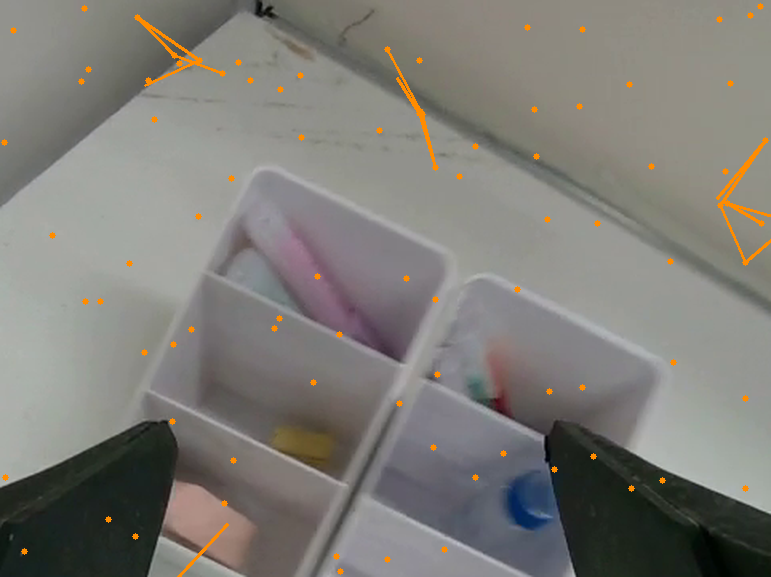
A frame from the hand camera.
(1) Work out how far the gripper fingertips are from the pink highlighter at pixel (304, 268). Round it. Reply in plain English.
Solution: I'd put it at 15cm.
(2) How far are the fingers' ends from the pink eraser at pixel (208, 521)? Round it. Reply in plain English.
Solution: Close to 15cm.
